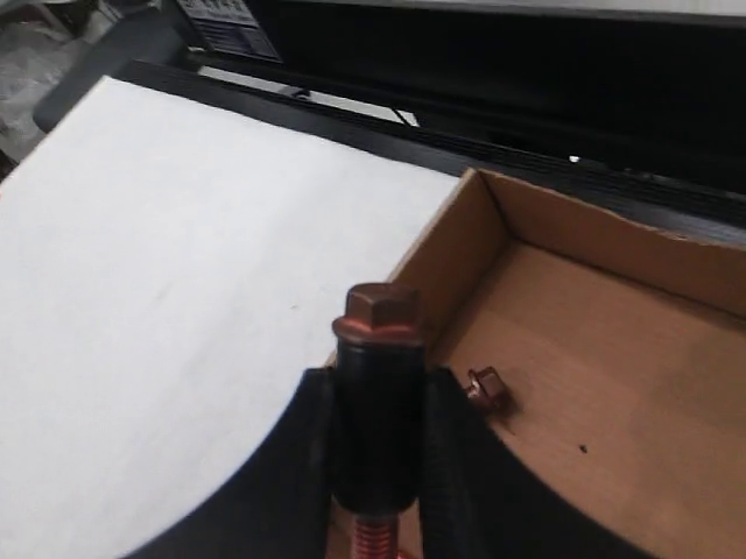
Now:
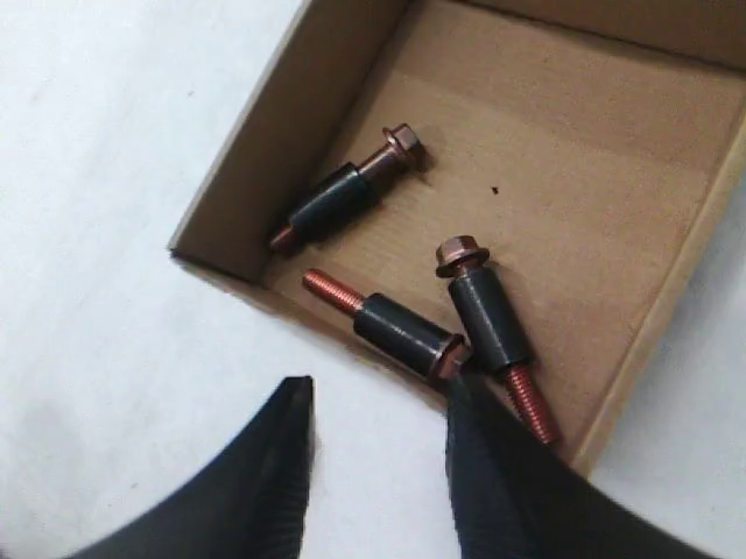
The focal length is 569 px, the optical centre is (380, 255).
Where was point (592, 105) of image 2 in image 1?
[688, 370]
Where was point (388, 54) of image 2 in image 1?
[478, 293]
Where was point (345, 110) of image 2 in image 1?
[432, 343]
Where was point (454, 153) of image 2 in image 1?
[540, 400]
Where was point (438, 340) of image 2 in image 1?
out of view
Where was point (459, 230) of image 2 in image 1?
hidden
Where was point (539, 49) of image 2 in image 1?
[629, 305]
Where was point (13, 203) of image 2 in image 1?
[120, 392]
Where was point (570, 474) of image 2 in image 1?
on the gripper
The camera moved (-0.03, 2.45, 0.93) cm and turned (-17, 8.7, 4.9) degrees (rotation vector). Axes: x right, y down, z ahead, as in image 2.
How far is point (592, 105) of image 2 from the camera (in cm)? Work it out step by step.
Same point in image 1: (688, 370)
Lens distortion: small
With the camera's turn undone = (688, 370) rotated by (17, -8.7, -4.9) degrees = (583, 176)
Shift in y = 176 − 105 = 71 px
Pixels from centre = 176 − 255 = -79 px
Depth = (focal length × move down − pixels from centre × move ahead) / shift = (569 × 2.45 − (-79) × 0.93) / 71 = (1394.05 − (-73.47)) / 71 = 1467.52 / 71 = 20.7 cm
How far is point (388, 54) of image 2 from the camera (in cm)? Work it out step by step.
Same point in image 1: (478, 293)
Lens distortion: small
With the camera's turn undone = (478, 293) rotated by (17, -8.7, -4.9) degrees = (387, 117)
Shift in y = 117 − 54 = 63 px
Pixels from centre = 117 − 255 = -138 px
Depth = (focal length × move down − pixels from centre × move ahead) / shift = (569 × 2.45 − (-138) × 0.93) / 63 = (1394.05 − (-128.34)) / 63 = 1522.39 / 63 = 24.2 cm
